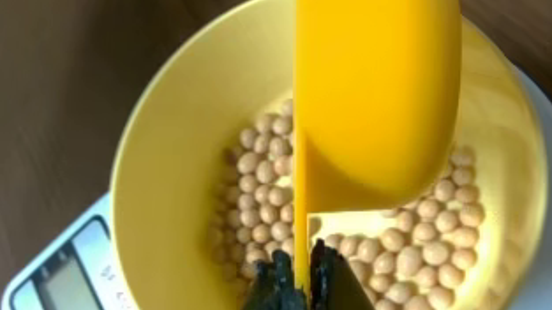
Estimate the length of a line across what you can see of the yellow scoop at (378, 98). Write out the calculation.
Physical size ≈ 2.9 cm
Edge pixels: (295, 97), (457, 100)
Size in the image = √((457 - 295)² + (100 - 97)²) = 162 px
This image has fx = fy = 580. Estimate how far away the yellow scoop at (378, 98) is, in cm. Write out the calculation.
Depth = focal length × physical size / size in the image = 580 × 2.9 / 162 = 10.4 cm
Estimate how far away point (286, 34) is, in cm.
18.8
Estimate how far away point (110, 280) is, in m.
0.226
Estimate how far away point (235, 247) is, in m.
0.185
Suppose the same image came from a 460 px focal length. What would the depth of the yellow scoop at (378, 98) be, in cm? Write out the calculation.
Depth = focal length × physical size / size in the image = 460 × 2.9 / 162 = 8.2 cm
